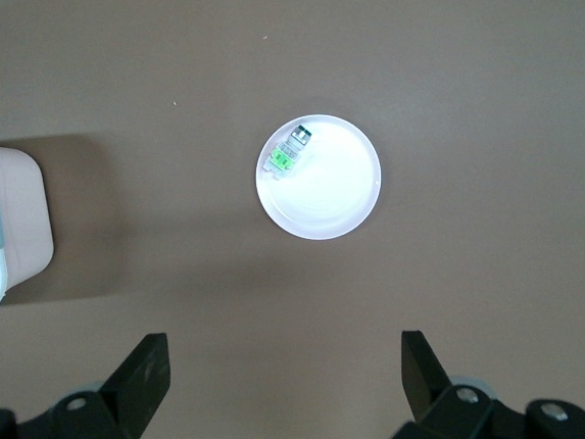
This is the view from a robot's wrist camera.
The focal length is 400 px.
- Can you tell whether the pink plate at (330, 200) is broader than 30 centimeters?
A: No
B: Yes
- A
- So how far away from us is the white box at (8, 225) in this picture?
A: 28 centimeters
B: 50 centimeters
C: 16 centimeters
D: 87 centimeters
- B
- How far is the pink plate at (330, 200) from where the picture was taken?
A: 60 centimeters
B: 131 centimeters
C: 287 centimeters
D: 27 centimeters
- A
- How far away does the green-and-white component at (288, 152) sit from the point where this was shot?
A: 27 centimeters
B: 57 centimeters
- B
